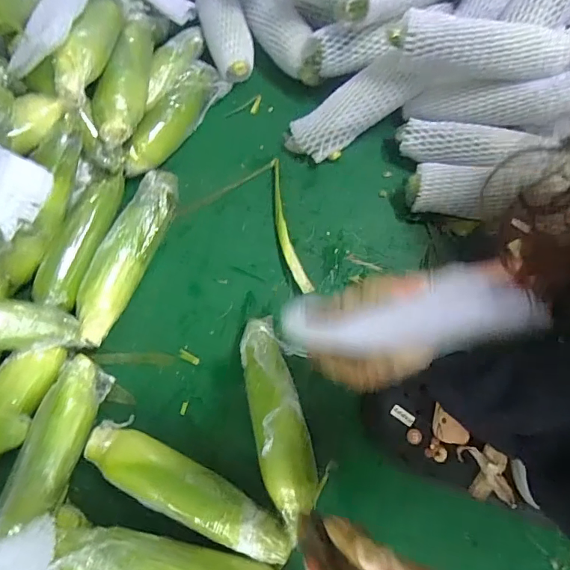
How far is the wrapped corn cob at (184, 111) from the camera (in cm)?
64.1
